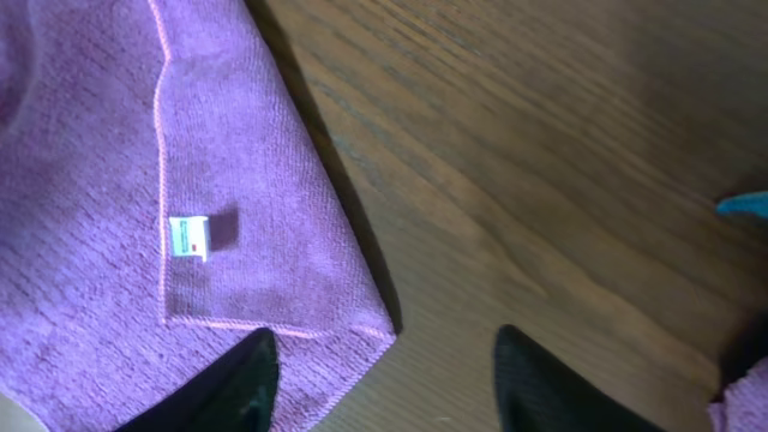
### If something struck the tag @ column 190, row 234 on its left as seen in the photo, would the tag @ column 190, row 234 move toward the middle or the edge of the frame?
the middle

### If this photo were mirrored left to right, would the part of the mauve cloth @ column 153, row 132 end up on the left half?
no

